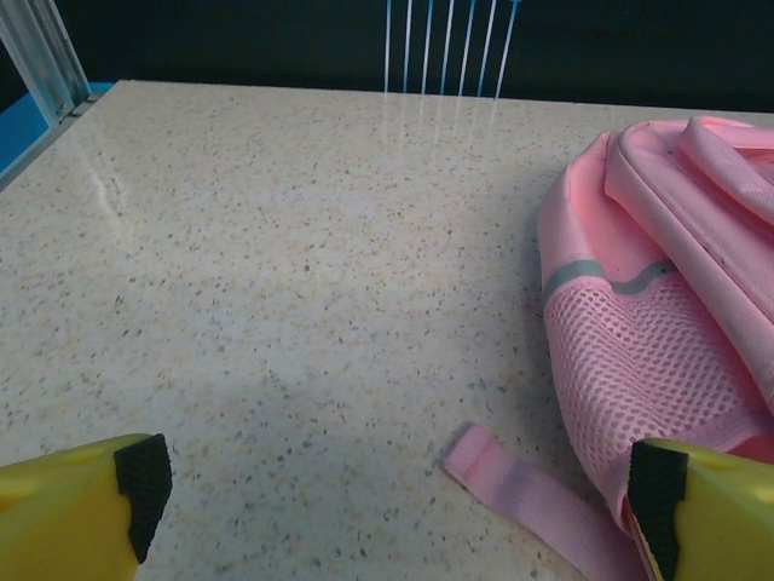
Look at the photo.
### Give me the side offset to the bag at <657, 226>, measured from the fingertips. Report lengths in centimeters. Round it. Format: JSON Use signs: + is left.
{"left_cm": -11}

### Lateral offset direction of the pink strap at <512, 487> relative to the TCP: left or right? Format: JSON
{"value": "right"}

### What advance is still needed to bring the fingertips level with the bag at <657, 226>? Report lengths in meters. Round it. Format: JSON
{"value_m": 0.12}

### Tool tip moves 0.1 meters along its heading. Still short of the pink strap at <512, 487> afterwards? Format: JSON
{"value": false}

